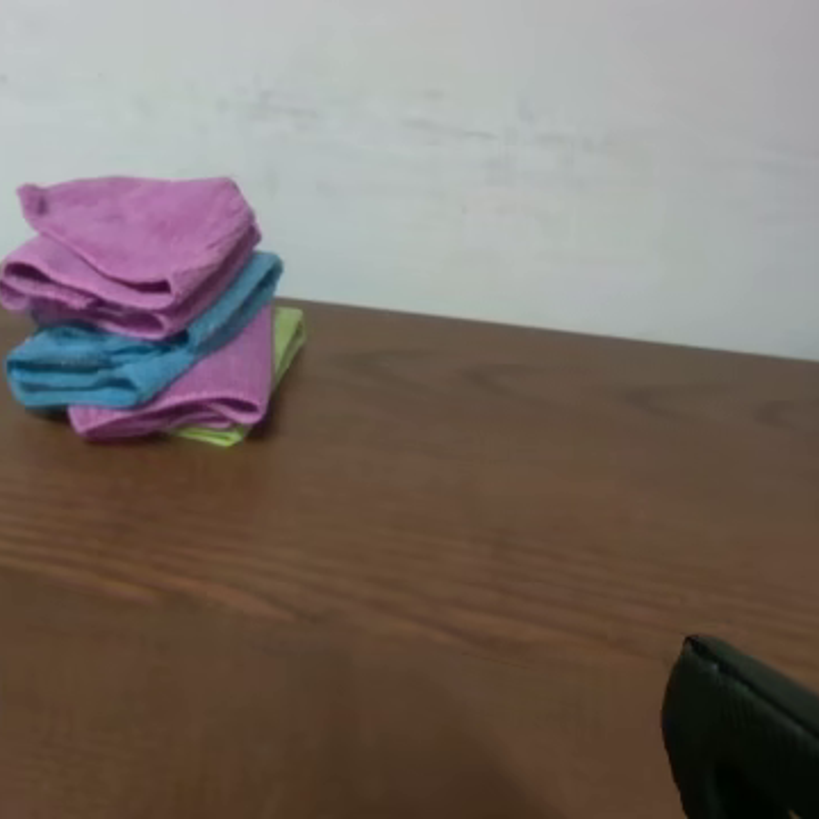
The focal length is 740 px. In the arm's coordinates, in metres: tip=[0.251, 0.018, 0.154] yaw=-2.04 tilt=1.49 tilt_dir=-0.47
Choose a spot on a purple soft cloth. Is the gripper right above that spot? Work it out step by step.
Purple soft cloth: pixel (217, 396)
Where the gripper would land: below the image
Gap right in the image ≈ -0.047 m
Gap up in the image ≈ 0.289 m
Image right, in the arm's axes = (cos(yaw), sin(yaw)) = (cos(-2.04), sin(-2.04)) = (-0.452, -0.892)
Image up, in the arm's axes = (-sin(yaw), cos(yaw)) = (0.892, -0.452)
Move = gap right · image right + gap up · image up = -0.047 · (-0.452, -0.892) + 0.289 · (0.892, -0.452) = (0.279, -0.089) m
Goal = tip + move = (0.251, 0.018) + (0.279, -0.089) = (0.530, -0.071) m
Length of the move = √(0.279² + (-0.089)²) = 0.293 m
Lined up (within 0.02 m)? 0.293 ≥ 0.02, so no
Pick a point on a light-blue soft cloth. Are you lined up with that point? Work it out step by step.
Light-blue soft cloth: pixel (80, 365)
Where the gripper would land: below the image
Gap right in the image ≈ -0.123 m
Gap up in the image ≈ 0.295 m
Image right, in the arm's axes = (cos(yaw), sin(yaw)) = (cos(-2.04), sin(-2.04)) = (-0.452, -0.892)
Image up, in the arm's axes = (-sin(yaw), cos(yaw)) = (0.892, -0.452)
Move = gap right · image right + gap up · image up = -0.123 · (-0.452, -0.892) + 0.295 · (0.892, -0.452) = (0.319, -0.024) m
Goal = tip + move = (0.251, 0.018) + (0.319, -0.024) = (0.570, -0.006) m
Length of the move = √(0.319² + (-0.024)²) = 0.320 m
Lined up (within 0.02 m)? 0.320 ≥ 0.02, so no
